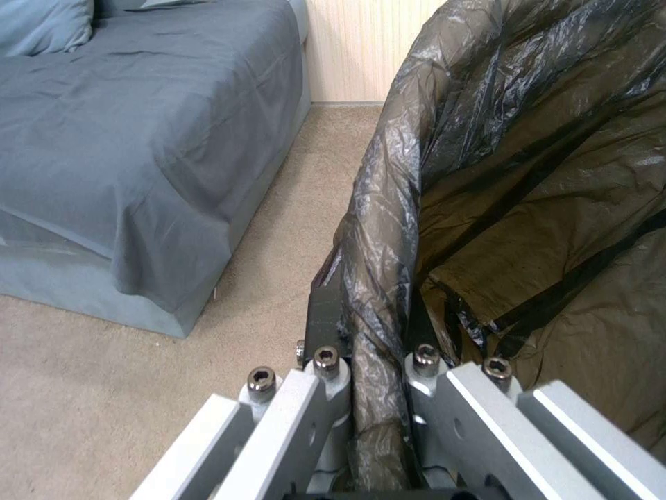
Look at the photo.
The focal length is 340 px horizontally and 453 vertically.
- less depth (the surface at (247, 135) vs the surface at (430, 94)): The surface at (430, 94).
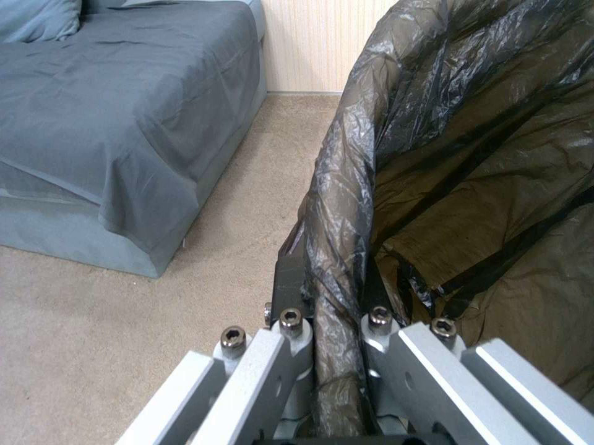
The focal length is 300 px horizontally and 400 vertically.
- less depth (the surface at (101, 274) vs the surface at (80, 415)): The surface at (80, 415).
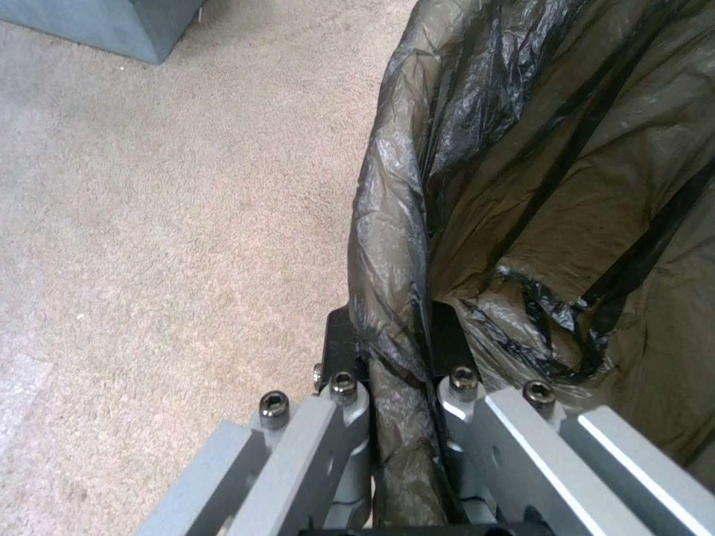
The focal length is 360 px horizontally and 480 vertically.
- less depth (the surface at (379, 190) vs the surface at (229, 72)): The surface at (379, 190).
